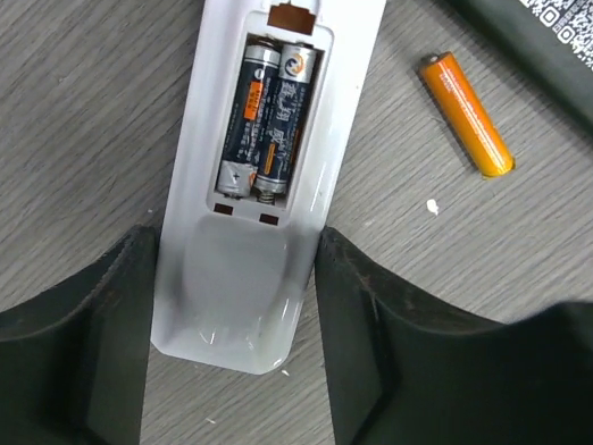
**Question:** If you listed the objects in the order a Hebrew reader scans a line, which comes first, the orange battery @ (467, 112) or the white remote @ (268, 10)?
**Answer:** the orange battery

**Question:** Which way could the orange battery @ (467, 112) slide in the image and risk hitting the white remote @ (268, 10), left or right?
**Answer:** left

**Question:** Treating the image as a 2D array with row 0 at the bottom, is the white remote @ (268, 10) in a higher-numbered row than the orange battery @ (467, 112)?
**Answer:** yes

